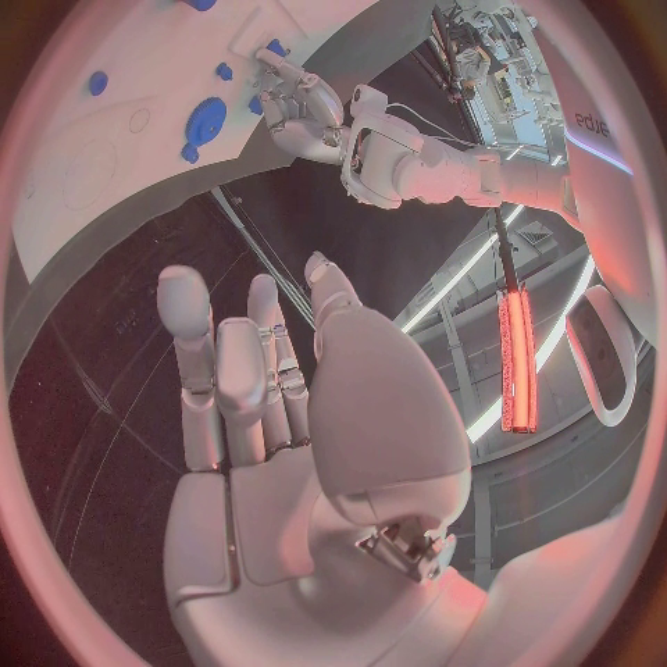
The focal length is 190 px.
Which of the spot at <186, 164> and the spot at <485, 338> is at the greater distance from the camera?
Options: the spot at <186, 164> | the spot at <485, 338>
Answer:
the spot at <485, 338>
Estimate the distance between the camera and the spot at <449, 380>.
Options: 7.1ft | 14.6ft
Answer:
7.1ft
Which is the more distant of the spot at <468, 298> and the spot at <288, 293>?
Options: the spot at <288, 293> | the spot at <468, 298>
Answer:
the spot at <468, 298>
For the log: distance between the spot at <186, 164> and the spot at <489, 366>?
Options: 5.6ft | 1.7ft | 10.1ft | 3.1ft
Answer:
10.1ft
